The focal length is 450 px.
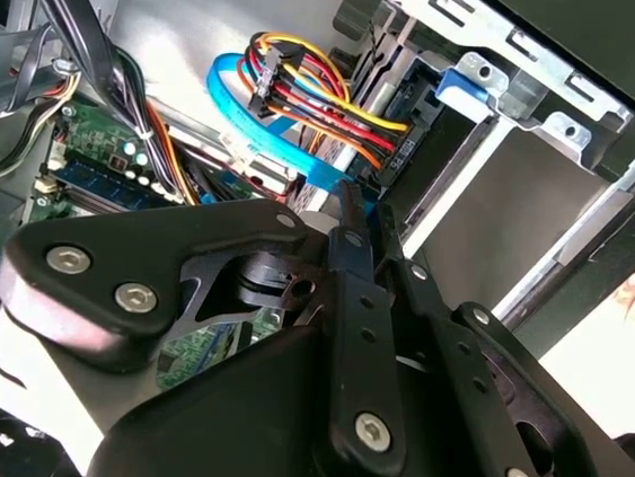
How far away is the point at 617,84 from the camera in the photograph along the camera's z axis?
0.396 feet

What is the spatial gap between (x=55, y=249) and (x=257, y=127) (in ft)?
0.315

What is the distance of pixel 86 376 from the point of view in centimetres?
6.9

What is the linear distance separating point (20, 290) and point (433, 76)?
128 mm

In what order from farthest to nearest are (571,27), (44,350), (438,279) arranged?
(438,279), (571,27), (44,350)

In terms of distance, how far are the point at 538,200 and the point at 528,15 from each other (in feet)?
0.356

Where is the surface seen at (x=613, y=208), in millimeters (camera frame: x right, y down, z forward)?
(98, -10, 145)

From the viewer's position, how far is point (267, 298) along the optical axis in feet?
0.376

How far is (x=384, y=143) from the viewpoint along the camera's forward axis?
14.6cm

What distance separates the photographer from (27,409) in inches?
3.04

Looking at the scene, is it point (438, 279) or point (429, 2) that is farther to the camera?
point (438, 279)

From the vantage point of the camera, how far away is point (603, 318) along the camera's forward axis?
1.210 ft

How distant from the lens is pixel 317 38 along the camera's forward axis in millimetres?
276

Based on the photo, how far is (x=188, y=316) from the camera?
0.099 meters

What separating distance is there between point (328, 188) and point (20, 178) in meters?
0.265

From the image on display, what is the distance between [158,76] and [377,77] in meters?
0.170

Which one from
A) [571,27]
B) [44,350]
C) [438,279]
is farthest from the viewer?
[438,279]

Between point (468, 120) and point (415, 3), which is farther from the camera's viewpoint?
point (468, 120)

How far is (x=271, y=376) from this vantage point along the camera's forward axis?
7.7 centimetres

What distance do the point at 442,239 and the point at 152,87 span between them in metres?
0.211

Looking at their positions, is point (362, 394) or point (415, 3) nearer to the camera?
point (362, 394)

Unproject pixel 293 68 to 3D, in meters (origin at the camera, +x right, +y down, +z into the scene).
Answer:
(-0.007, -0.054, 0.142)

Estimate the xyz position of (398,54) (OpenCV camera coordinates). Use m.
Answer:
(0.031, -0.069, 0.167)
